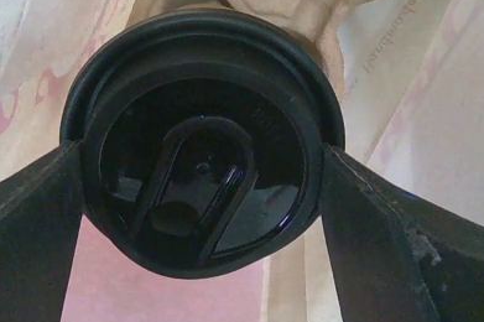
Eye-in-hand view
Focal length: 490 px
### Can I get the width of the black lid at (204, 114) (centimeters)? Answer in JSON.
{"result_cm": 7.6}

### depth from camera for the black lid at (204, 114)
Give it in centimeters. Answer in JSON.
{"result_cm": 13.5}

